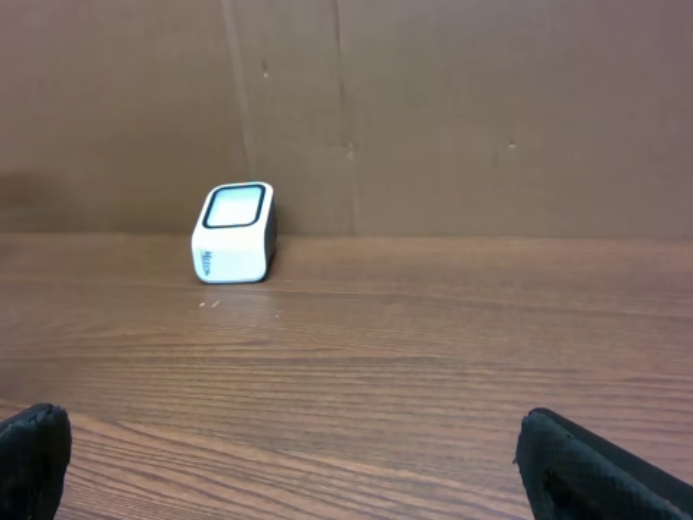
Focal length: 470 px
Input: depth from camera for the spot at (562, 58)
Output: Roughly 51 centimetres
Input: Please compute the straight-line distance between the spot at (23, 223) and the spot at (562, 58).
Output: Roughly 91 centimetres
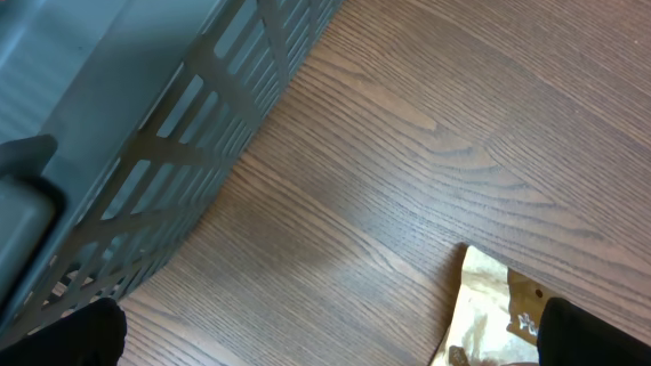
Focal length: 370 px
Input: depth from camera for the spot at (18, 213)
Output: Roughly 9 centimetres
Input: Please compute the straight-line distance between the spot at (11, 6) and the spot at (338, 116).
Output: Roughly 31 centimetres
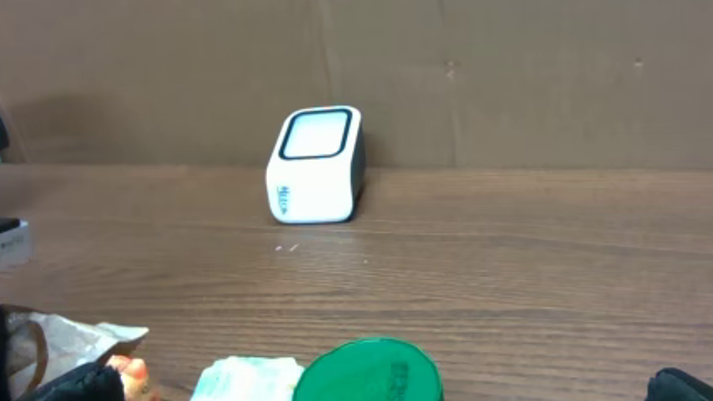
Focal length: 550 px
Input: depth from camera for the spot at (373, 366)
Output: Roughly 25 centimetres
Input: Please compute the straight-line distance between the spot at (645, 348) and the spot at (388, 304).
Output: Roughly 18 centimetres
